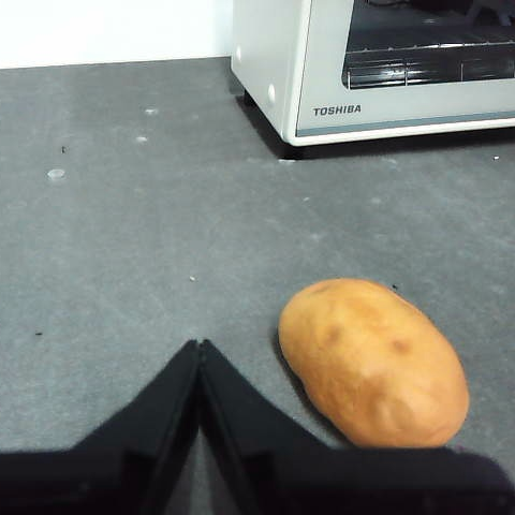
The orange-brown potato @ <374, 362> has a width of 6 cm.
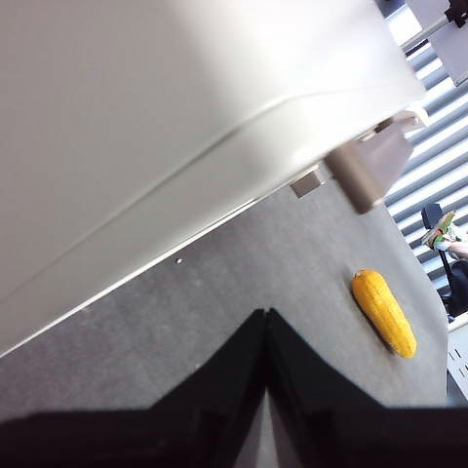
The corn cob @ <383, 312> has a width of 5 cm.
